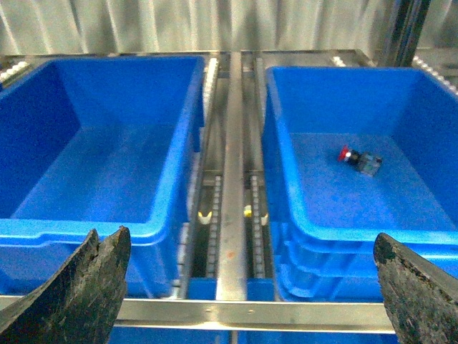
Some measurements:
1. Measure the sideways offset of the metal strip at (231,287) from the jaws. Use centimeters.
The left/right gap between the gripper fingers and the metal strip at (231,287) measures 0.6 centimetres left.
2. what's the forward distance to the metal strip at (231,287) from the fingertips along the gripper's axis
Use centimeters.
The approach-axis offset between the TCP and the metal strip at (231,287) is 17.6 centimetres.
3. Up or down relative to the camera picture to get the arm pointing at the metal strip at (231,287)?
In image space, the end effector points at the metal strip at (231,287) after moving down.
